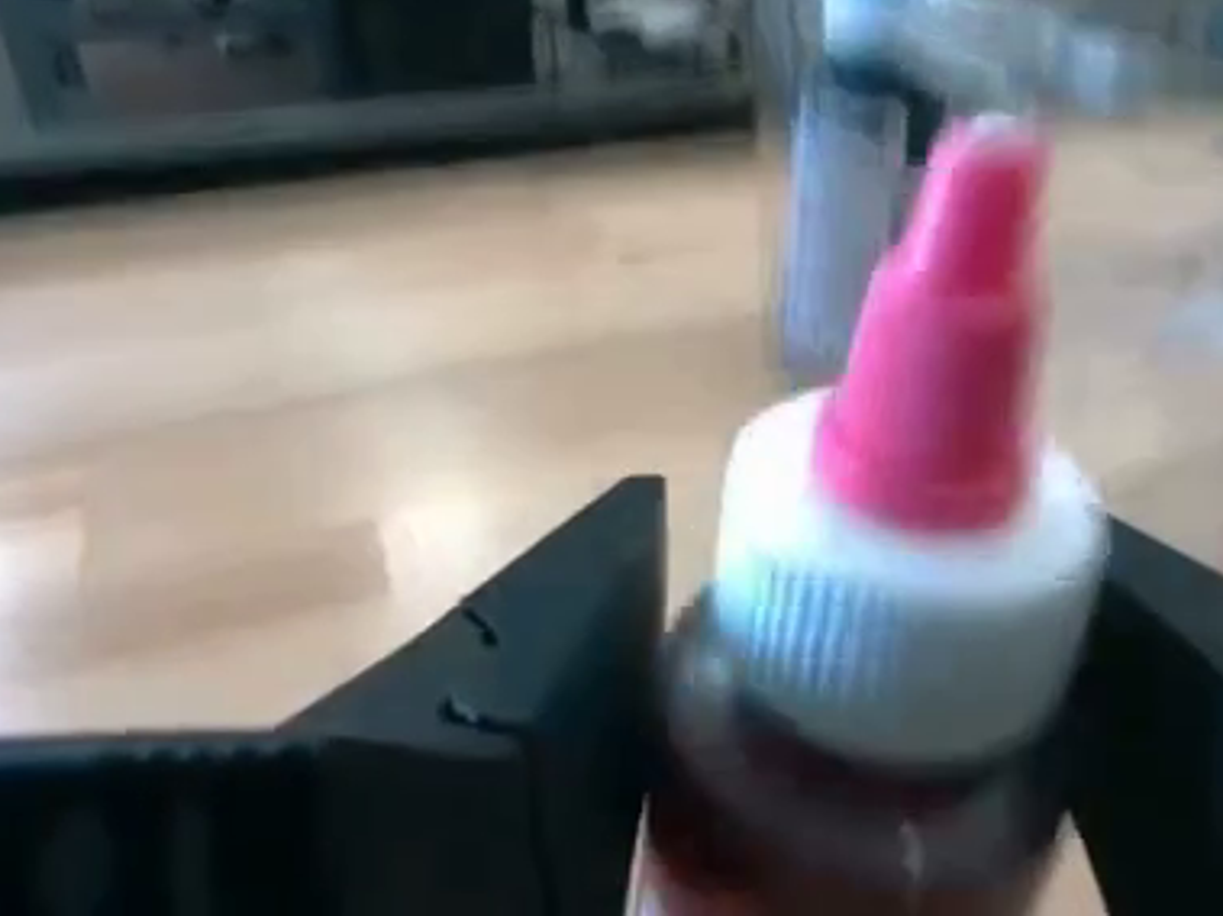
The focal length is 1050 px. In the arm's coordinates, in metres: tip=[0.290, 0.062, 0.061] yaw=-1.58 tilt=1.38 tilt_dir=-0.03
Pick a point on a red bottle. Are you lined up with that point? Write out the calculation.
Red bottle: at (892, 601)
Going straight down, the gripper lands: below the picture
Error right in the picture ~ -0.005 m
Error up in the picture ~ -0.036 m (measured parallel to the ground, though from here the point appears above the landing spot)
Picture right, in the arm's axes = (cos(yaw), sin(yaw)) = (cos(-1.58), sin(-1.58)) = (-0.009, -1.000)
Picture up, in the arm's axes = (-sin(yaw), cos(yaw)) = (1.000, -0.009)
Move = error right * picture right + error up * picture up = -0.005 * (-0.009, -1.000) + (-0.036) * (1.000, -0.009) = (-0.036, 0.005) m
Target = tip + move = (0.290, 0.062) + (-0.036, 0.005) = (0.254, 0.067) m
Length of the move = sqrt((-0.036)**2 + 0.005**2) = 0.036 m
Lined up (within 0.02 m)? 0.036 >= 0.02, so no
